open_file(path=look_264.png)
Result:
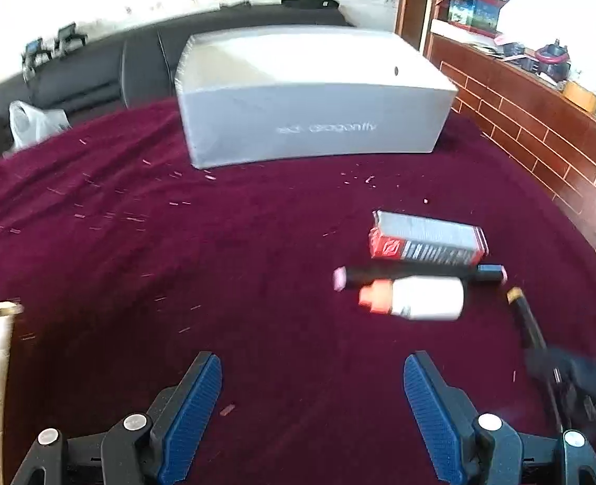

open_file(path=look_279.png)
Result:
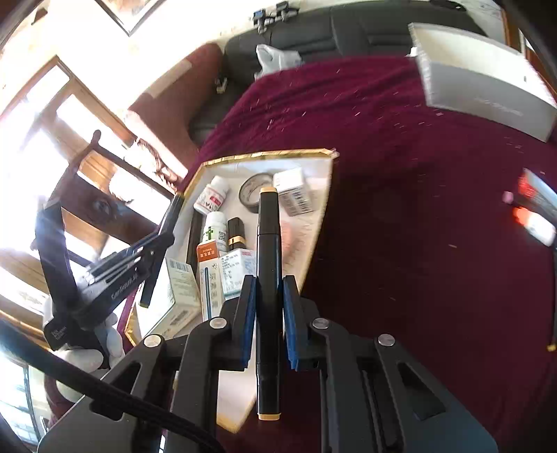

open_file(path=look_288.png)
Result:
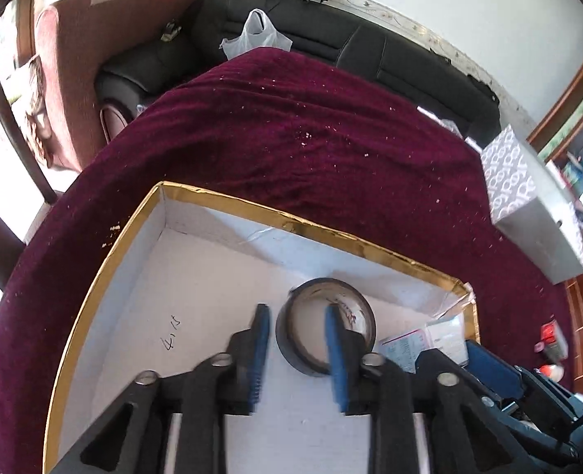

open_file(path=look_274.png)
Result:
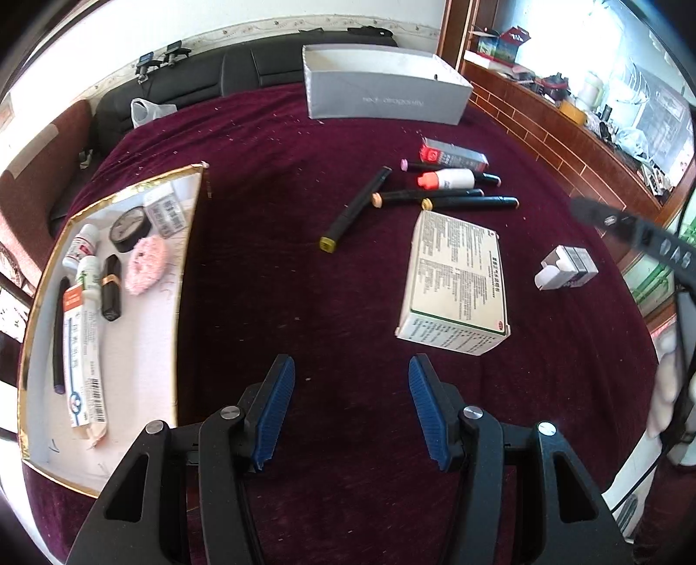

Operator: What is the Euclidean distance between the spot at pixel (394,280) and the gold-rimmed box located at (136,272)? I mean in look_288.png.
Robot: 15.9cm
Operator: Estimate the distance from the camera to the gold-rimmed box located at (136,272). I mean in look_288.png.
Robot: 12.0cm
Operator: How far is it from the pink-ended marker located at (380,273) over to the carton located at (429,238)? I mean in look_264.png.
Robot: 4.9cm
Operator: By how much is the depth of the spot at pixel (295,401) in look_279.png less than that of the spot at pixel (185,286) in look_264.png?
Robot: 7.0cm
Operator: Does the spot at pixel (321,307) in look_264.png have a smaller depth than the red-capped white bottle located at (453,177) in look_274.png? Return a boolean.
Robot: true
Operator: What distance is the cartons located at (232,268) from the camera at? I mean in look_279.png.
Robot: 20.2cm
